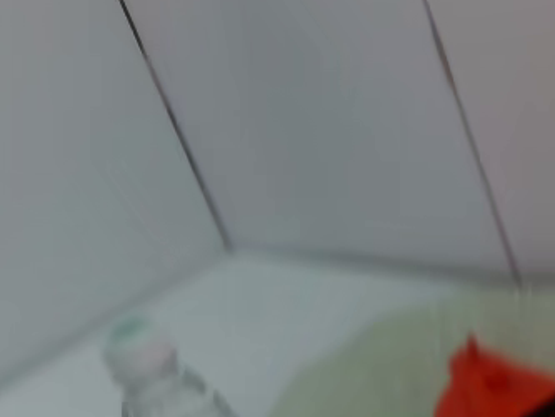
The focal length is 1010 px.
does the spot at pixel (x=290, y=25) sit closer to the lens than the spot at pixel (x=277, y=219) does
yes
Work out how far the spot at pixel (x=312, y=314) is from the camera's viewpoint.
87.8 centimetres or so.
how much deeper in the frame is the spot at pixel (x=185, y=10) than the spot at pixel (x=467, y=17)
24.9 centimetres behind.
